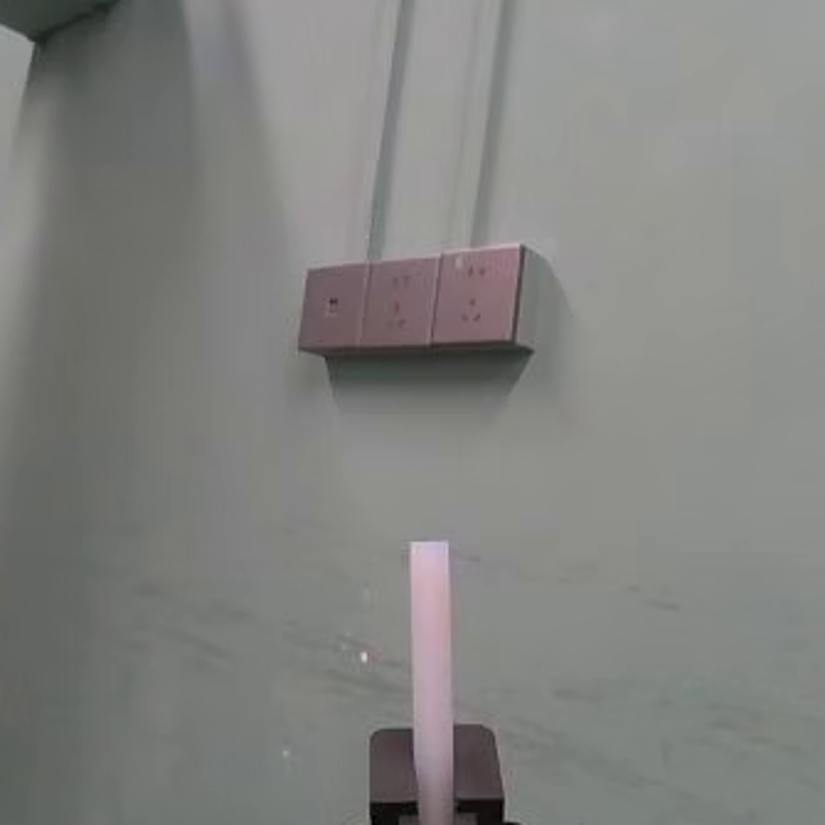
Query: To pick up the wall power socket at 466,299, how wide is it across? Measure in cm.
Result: 8.9 cm
